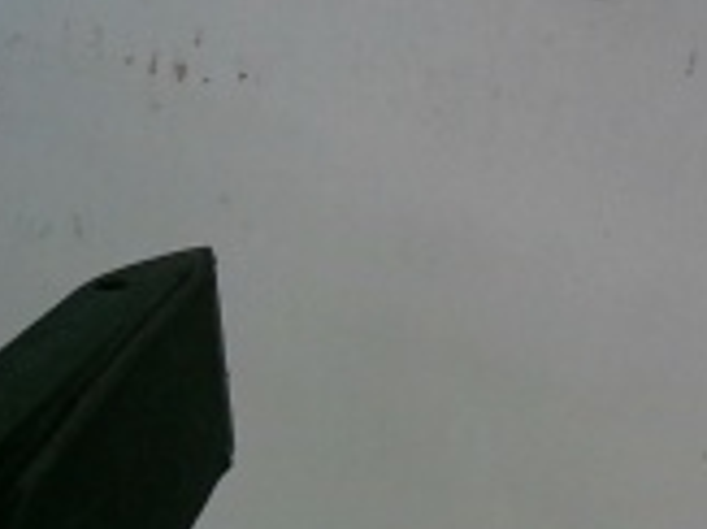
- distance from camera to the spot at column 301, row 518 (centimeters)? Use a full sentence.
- The spot at column 301, row 518 sits 34.5 cm from the camera.
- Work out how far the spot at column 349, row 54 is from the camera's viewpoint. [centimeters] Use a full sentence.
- Relative to the camera, the spot at column 349, row 54 sits at a depth of 31.5 cm.
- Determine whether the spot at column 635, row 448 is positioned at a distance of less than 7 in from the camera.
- No.
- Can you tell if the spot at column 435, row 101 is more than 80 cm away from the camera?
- No.
